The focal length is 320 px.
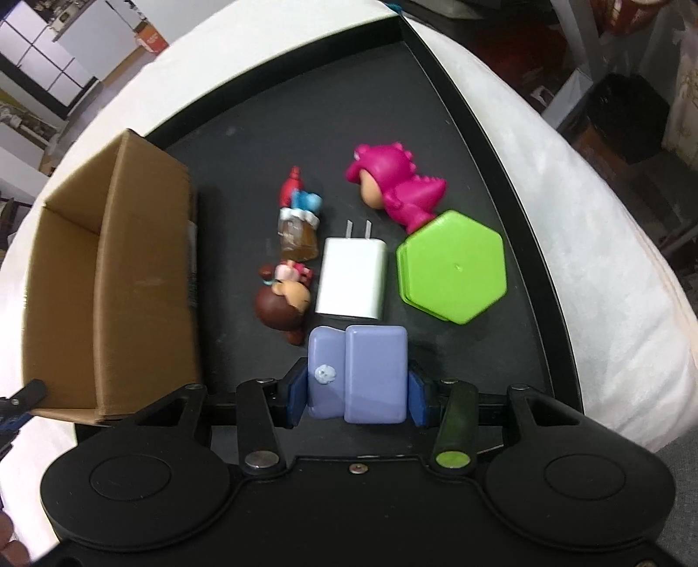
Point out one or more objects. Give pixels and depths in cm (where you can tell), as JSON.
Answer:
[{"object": "pink dinosaur-suit figurine", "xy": [397, 187], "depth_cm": 17.3}, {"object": "green hexagonal plastic container", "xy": [454, 266]}, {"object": "shallow black rectangular tray", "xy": [464, 111], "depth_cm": 17.7}, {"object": "brown-haired doll figurine", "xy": [284, 296], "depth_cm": 18.0}, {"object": "lavender rounded plastic case", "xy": [358, 375], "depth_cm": 11.8}, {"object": "white wall charger plug", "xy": [351, 279], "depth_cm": 17.8}]

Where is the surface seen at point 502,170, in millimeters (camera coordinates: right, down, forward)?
(82, -72, 158)

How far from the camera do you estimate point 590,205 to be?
151 millimetres

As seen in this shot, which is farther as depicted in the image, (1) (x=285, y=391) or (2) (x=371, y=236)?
(2) (x=371, y=236)

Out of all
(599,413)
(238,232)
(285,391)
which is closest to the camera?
(285,391)

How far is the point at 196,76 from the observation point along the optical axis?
12.18 inches

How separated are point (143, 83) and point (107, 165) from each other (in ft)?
1.23

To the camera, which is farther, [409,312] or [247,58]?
[247,58]

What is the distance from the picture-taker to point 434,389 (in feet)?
0.33

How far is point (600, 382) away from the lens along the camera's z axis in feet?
0.47

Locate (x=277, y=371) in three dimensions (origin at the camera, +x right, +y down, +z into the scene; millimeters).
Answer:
(-49, 45, 194)

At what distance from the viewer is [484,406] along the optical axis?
90 millimetres

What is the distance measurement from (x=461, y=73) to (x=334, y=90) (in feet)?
0.34

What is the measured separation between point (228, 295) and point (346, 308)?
91 mm

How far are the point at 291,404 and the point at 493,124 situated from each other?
21.1 cm

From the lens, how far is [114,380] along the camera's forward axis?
0.13 m

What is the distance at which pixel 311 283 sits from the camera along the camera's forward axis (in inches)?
7.76

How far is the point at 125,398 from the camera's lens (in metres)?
0.13
